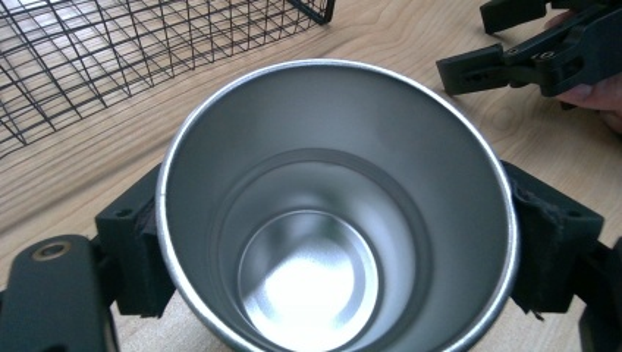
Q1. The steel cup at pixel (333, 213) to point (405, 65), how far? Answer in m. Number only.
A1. 0.158

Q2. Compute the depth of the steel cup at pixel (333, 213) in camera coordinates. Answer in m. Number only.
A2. 0.118

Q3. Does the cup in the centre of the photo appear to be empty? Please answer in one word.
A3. Yes

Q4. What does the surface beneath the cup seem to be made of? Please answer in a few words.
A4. Wood or wood-effect material

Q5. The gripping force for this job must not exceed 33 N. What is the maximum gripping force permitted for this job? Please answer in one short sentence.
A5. The maximum permitted gripping force is 33 N.

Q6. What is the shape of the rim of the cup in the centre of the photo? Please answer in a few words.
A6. Round

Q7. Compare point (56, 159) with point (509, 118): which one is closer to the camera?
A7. point (56, 159)

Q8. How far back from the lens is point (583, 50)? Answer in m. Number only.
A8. 0.148

